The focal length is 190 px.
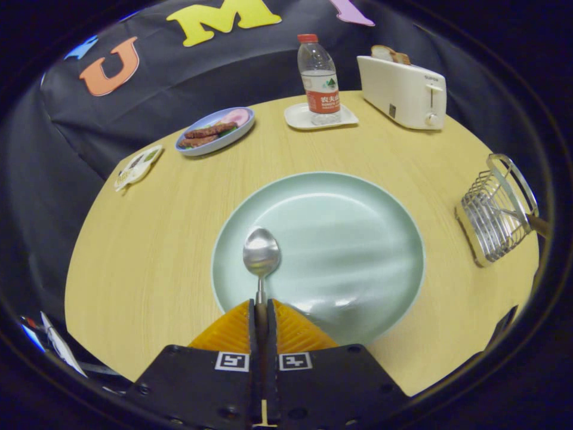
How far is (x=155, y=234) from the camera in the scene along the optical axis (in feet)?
0.777

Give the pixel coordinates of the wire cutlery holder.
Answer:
(495, 212)

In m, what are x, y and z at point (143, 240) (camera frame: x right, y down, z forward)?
(-0.218, 0.044, 0.234)

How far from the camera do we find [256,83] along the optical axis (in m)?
0.505

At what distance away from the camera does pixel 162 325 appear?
0.149 metres

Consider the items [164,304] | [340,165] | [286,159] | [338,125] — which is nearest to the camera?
[164,304]

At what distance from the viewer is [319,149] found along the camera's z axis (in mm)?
292

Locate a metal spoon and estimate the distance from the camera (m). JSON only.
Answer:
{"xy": [261, 254], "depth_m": 0.176}

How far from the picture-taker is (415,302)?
0.134m

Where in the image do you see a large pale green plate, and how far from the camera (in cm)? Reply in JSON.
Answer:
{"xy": [354, 239], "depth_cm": 18.0}

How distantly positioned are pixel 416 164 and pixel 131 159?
800mm

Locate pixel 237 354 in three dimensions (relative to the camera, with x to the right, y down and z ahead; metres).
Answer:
(-0.019, 0.069, 0.059)

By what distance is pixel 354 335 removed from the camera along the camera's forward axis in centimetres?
11.9

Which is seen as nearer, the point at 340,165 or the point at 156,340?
the point at 156,340

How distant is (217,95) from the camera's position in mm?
516

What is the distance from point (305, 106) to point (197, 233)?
15.59 inches

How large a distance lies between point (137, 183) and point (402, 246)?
1.693 feet

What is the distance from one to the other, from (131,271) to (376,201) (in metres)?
0.341

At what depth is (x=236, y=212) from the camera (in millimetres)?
196

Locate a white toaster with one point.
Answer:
(402, 89)

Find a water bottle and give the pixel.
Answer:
(319, 74)

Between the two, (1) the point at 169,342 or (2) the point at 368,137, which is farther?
(2) the point at 368,137

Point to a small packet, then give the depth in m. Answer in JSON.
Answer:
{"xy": [138, 168], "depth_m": 0.372}
